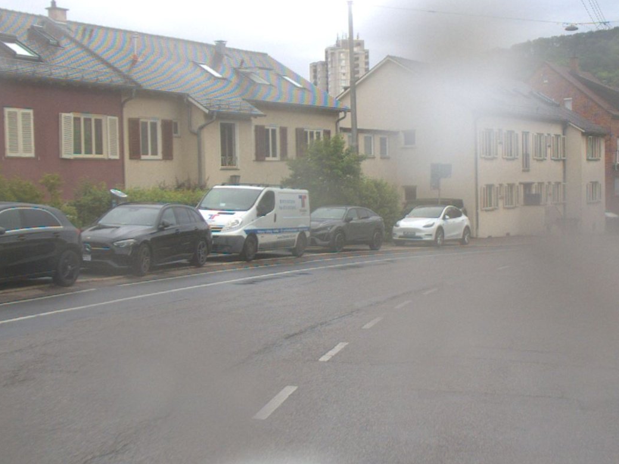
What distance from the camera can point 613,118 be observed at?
230ft

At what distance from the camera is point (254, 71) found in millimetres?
44902

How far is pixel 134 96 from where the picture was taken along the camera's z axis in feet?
116

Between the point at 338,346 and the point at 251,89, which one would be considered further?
the point at 251,89

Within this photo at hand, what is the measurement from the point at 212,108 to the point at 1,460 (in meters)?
31.9

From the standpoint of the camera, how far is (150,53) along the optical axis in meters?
40.6

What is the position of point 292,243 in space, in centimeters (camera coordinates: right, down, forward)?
(-49, 31, 2791)

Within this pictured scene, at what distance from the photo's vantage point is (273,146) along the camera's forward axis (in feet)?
141

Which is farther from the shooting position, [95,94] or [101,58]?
[101,58]

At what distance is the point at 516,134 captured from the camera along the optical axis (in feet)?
178

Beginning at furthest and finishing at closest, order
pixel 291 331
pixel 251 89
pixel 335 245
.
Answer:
pixel 251 89 > pixel 335 245 > pixel 291 331

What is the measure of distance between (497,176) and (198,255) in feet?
105

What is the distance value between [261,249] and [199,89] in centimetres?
1424

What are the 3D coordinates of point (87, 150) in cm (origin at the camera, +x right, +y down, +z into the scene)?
(-775, -272, 3424)

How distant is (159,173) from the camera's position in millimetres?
36970

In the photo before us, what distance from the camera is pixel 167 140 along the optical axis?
37.2 metres

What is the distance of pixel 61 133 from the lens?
32.7 m

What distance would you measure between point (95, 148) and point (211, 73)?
29.0ft

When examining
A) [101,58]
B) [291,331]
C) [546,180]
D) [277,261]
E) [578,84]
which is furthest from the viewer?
[578,84]

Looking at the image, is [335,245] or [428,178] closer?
[335,245]

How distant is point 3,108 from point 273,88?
1575 cm

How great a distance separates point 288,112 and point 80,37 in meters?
9.95

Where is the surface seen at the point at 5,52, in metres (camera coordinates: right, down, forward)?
(-9.89, -5.60, 32.01)
